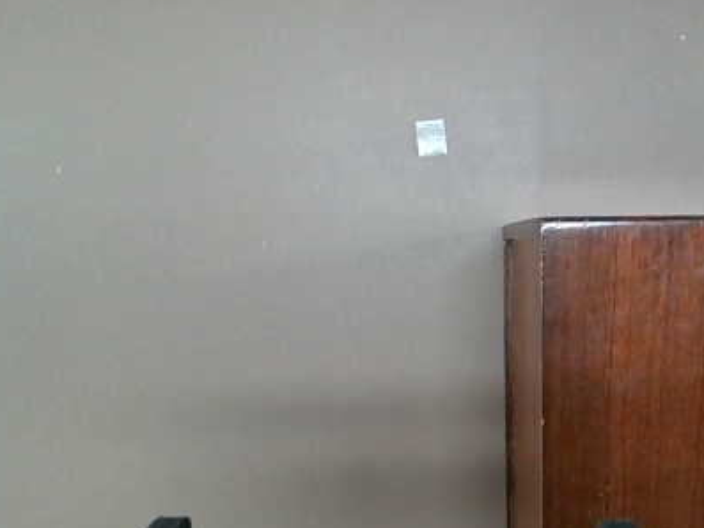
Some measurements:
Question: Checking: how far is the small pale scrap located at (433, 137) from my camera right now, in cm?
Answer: around 58.0 centimeters

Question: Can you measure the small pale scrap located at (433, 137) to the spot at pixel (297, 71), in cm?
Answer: around 12.7 centimeters

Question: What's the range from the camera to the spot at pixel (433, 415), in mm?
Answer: around 586 millimeters

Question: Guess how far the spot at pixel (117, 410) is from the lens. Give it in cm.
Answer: around 61.8 centimeters

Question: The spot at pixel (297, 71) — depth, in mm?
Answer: around 592 millimeters

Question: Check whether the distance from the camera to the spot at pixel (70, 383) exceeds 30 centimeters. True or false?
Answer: true

